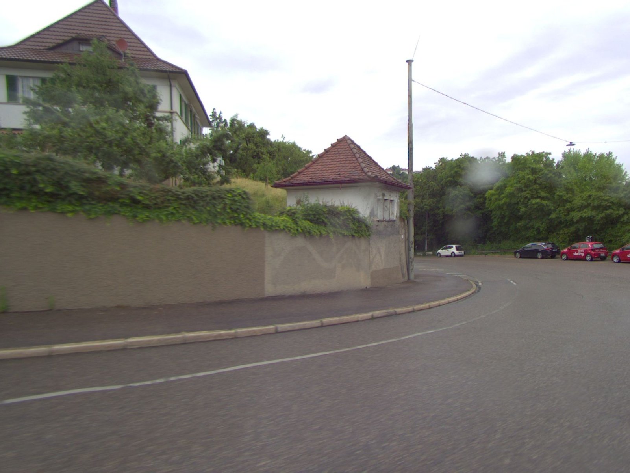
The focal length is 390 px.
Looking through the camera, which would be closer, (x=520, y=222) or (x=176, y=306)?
(x=176, y=306)

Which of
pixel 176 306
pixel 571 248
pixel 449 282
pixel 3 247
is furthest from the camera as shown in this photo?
pixel 571 248

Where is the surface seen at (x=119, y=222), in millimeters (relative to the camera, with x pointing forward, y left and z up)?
(8020, 3859, 256)

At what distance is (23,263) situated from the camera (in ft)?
23.7

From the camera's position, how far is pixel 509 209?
4437 cm

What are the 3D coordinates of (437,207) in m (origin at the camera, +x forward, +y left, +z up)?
(50.82, -16.46, 3.69)

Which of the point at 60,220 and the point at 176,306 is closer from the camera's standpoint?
the point at 60,220

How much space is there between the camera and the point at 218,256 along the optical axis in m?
9.31

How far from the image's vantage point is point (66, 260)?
24.7ft

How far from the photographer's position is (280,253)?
34.9 ft

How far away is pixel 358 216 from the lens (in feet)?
45.0

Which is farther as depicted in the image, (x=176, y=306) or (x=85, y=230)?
(x=176, y=306)

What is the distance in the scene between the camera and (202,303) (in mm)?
8920

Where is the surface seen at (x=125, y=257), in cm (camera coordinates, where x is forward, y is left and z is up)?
(809, 379, -41)

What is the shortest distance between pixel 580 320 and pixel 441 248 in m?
41.5

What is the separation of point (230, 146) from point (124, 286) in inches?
272

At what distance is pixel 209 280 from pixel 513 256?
35.0 metres

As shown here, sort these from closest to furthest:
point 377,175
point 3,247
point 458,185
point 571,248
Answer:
point 3,247 → point 377,175 → point 571,248 → point 458,185

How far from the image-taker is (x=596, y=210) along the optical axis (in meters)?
33.5

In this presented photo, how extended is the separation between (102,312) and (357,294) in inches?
261

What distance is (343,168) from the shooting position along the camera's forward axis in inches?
576

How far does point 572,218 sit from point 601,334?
36321 mm

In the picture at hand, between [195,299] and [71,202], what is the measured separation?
3002mm
